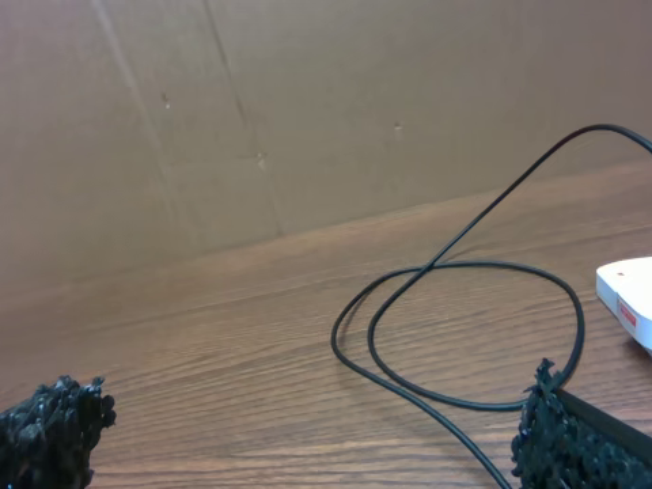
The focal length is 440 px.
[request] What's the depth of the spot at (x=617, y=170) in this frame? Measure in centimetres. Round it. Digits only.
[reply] 55
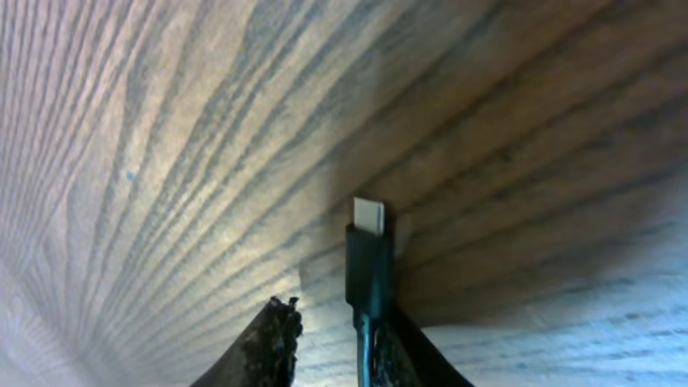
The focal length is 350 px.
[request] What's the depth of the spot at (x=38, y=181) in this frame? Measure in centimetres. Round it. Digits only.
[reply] 17
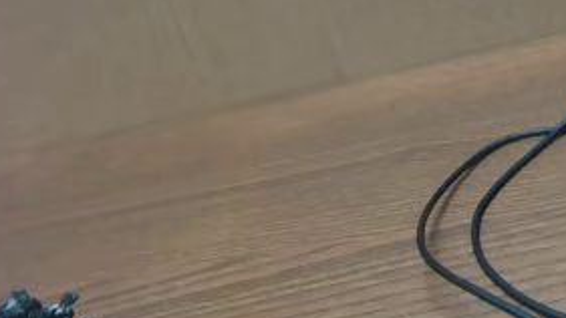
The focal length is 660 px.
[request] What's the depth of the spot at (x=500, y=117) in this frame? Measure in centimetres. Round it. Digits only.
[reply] 49
